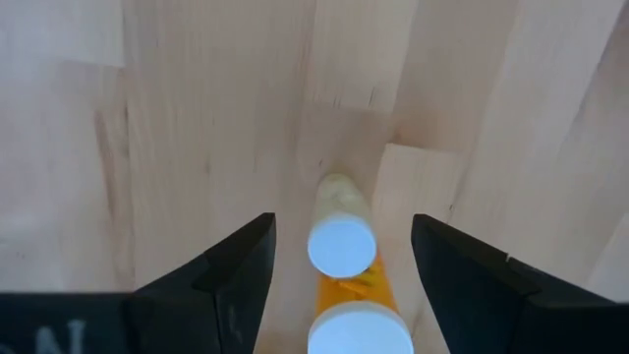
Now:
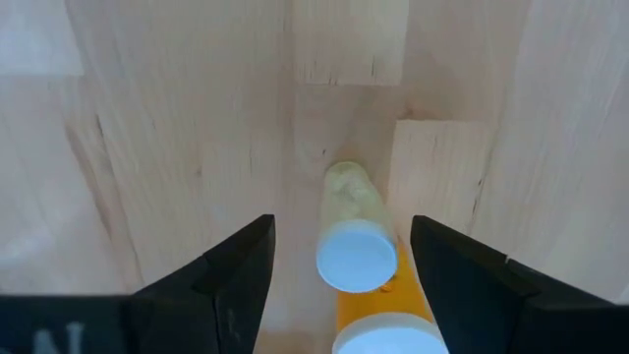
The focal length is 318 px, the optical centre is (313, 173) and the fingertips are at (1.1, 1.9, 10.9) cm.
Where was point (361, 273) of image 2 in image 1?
[344, 257]
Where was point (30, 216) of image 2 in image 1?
[41, 190]
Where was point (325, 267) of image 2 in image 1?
[315, 253]
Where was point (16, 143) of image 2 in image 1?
[45, 120]
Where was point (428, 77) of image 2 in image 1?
[416, 109]
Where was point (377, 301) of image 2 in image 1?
[353, 291]
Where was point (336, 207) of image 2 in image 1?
[327, 209]
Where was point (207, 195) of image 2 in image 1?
[211, 190]
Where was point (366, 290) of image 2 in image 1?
[346, 276]
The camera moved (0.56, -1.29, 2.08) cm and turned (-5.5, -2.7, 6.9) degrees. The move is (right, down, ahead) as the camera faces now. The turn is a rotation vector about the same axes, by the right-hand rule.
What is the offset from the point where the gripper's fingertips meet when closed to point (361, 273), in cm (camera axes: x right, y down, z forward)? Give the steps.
Same point in image 1: (344, 257)
Lens distortion: small
With the camera's turn undone = (344, 257) rotated by (5.5, 2.7, -6.9) degrees = (366, 220)
Disparity in y = 220 - 273 = -53 px
Pixels from centre = 220 - 173 = 47 px
Depth = (focal length * move down - pixels from centre * move ahead) / disparity = (318 * (-1.29) - 47 * 2.08) / (-53) = (-410.22 - 97.76) / (-53) = -507.98 / (-53) = 9.6 cm
Right of the camera = (x - centre x) * depth / focal length = (361 - 313) * 9.6 / 318 = 1.4 cm
Down from the camera = (y - centre y) * depth / focal length = (273 - 173) * 9.6 / 318 = 3.0 cm
From the fingertips = (right, down, depth) - fingertips = (1.4, 3.0, 9.6) - (1.1, 1.9, 10.9) = (0.3, 1.1, -1.3) cm
Between the fingers? yes
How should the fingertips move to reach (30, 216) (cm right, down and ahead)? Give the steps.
Same point in image 1: (41, 190)
Lens distortion: small
With the camera's turn undone = (41, 190) rotated by (5.5, 2.7, -6.9) degrees = (69, 190)
Disparity in x = 69 - 30 = 39 px
Pixels from centre = 69 - 313 = -244 px
Depth = (focal length * move right - pixels from centre * move ahead) / disparity = (318 * 0.56 - (-244) * 2.08) / 39 = (178.08 - (-507.52)) / 39 = 685.6 / 39 = 17.6 cm
Right of the camera: about -15.9 cm
Down from the camera: about 2.5 cm
From the fingertips = (right, down, depth) - fingertips = (-15.9, 2.5, 17.6) - (1.1, 1.9, 10.9) = (-17.0, 0.6, 6.7) cm
Between the fingers? no
